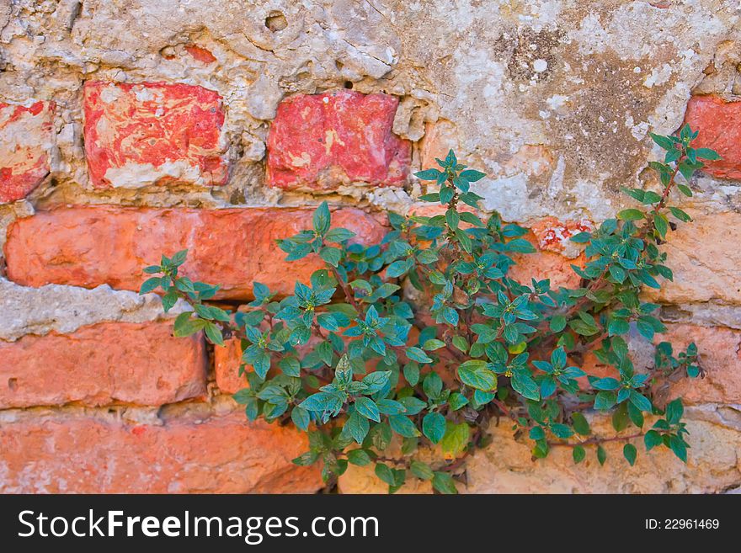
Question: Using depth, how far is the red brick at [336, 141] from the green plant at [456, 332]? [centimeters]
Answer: 16.8 cm.

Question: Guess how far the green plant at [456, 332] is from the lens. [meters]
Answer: 0.740 m.

